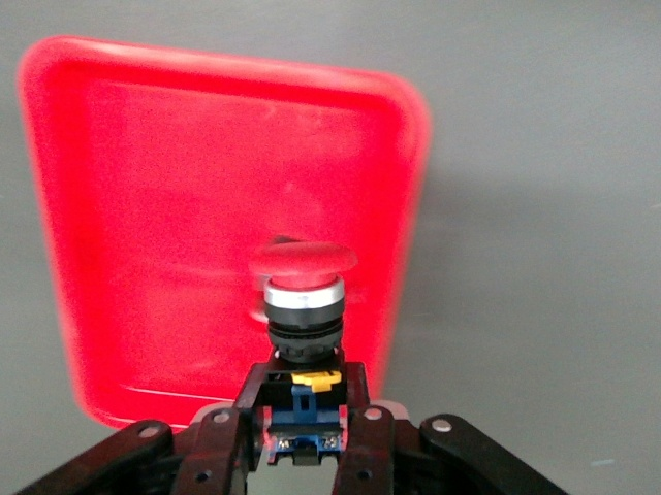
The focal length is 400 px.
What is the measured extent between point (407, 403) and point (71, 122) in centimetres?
37.6

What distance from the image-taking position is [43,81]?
10.38 inches

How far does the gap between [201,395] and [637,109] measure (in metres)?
0.440

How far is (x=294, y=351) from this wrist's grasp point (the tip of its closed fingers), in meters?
0.039

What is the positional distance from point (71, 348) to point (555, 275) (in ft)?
1.404

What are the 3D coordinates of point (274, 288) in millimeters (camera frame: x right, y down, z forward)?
(-20, 12, 136)

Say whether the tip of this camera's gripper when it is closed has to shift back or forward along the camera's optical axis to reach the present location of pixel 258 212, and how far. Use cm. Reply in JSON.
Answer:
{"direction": "forward", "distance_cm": 15.4}

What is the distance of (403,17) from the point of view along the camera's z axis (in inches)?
10.39

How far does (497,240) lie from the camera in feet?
1.070

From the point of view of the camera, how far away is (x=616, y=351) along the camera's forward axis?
36.8cm

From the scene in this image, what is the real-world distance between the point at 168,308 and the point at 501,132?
31.0 centimetres

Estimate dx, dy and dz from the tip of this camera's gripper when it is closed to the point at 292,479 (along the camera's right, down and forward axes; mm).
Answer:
(-35, 191, 279)

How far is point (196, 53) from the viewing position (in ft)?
0.869

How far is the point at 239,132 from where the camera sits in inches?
11.58

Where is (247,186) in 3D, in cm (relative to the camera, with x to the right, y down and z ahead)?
(-6.7, -5.1, 31.0)

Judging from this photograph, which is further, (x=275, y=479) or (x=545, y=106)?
(x=275, y=479)

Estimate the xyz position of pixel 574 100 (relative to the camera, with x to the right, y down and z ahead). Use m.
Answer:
(0.172, -0.108, 0.283)

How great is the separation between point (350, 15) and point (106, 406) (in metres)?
0.396

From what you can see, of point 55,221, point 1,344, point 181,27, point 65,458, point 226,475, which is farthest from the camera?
point 65,458

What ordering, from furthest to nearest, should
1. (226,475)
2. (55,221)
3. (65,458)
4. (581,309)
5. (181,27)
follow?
1. (65,458)
2. (581,309)
3. (55,221)
4. (181,27)
5. (226,475)

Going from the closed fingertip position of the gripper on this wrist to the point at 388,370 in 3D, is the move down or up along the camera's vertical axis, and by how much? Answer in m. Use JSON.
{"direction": "down", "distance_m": 0.051}

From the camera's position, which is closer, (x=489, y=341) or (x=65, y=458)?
(x=489, y=341)

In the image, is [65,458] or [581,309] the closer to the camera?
[581,309]

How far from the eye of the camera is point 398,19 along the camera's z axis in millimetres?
264

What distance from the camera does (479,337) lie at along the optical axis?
36.4 cm

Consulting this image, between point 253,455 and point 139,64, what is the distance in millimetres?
254

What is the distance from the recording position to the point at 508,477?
0.294 ft
